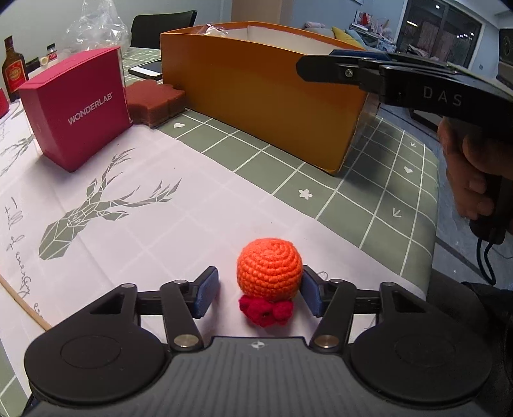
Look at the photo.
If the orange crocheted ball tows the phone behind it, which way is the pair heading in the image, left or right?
Right
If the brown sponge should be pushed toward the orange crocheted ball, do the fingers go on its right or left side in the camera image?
Left
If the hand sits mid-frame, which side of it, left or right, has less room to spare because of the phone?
Left
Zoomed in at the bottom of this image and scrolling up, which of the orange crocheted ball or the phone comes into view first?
The orange crocheted ball
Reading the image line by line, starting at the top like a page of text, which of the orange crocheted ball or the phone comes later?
The orange crocheted ball
